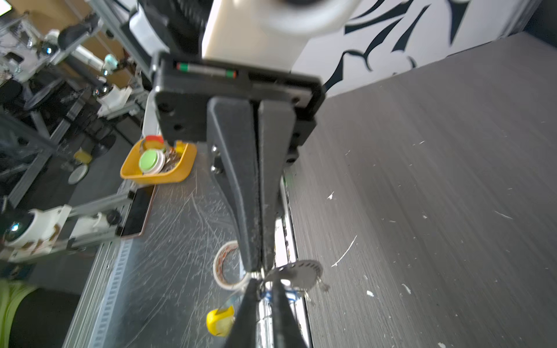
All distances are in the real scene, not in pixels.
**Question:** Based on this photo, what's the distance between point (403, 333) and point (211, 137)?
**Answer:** 16.1 in.

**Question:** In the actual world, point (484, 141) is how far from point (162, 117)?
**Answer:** 24.2 in.

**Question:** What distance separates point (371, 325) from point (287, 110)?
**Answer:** 15.1 in.

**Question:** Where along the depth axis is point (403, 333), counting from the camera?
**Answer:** 12.2 in.

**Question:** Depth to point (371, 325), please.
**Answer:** 12.8 in.

